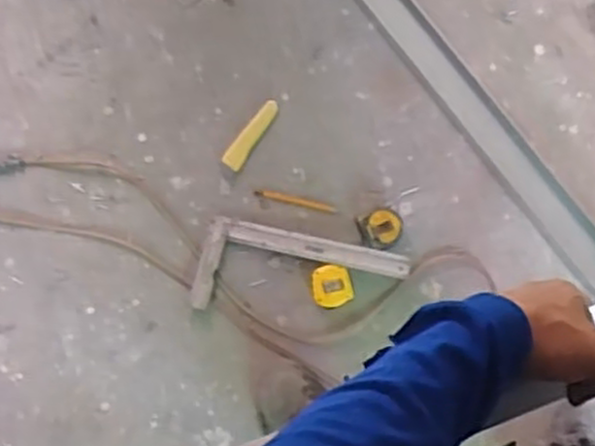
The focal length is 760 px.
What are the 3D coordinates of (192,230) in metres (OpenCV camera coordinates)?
(-0.175, 0.013, 1.291)

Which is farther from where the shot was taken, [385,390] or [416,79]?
[416,79]

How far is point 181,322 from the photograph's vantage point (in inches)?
49.58

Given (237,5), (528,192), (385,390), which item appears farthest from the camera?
(237,5)

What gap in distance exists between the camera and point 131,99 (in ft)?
4.434

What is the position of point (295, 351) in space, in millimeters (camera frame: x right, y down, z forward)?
(-3, 208, 1222)

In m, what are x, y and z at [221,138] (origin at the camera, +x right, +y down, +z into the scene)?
(-0.127, -0.143, 1.307)

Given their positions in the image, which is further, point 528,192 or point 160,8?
point 160,8

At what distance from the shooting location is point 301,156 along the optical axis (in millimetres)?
1291

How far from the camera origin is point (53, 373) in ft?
4.152

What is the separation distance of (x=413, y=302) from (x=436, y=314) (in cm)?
77.3

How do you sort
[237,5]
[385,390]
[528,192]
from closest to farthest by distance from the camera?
1. [385,390]
2. [528,192]
3. [237,5]

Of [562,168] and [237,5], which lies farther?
[237,5]

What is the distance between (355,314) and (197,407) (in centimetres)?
29.8

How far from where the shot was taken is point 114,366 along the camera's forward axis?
1.267 m

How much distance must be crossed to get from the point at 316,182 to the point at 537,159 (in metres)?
0.363

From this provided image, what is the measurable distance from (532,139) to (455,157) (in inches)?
5.03

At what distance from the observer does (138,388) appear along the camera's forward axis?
1255 mm

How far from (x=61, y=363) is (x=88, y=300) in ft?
0.366

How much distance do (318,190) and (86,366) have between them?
48.1cm

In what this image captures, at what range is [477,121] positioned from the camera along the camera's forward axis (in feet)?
4.136

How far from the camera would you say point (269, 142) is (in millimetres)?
1300

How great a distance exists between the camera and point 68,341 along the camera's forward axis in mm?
1270
